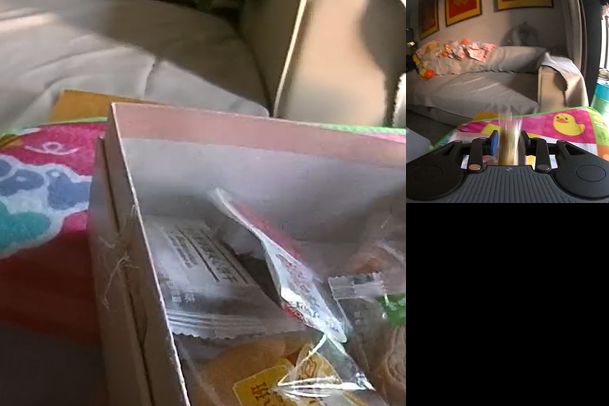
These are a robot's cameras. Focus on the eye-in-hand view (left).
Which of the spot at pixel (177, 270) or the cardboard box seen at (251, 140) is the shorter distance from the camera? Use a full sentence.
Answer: Of the spot at pixel (177, 270) and the cardboard box seen at (251, 140), nearest the camera position is the spot at pixel (177, 270).
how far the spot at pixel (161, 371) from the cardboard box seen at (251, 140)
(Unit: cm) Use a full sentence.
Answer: A straight line from the spot at pixel (161, 371) to the cardboard box seen at (251, 140) would be 14.3 centimeters long.
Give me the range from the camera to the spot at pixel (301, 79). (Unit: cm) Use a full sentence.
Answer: The spot at pixel (301, 79) sits 68.3 centimeters from the camera.
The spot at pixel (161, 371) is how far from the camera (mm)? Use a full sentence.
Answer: In camera coordinates, the spot at pixel (161, 371) has a depth of 114 millimeters.
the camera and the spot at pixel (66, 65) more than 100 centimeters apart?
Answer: No.
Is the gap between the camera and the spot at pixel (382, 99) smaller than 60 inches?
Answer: Yes.
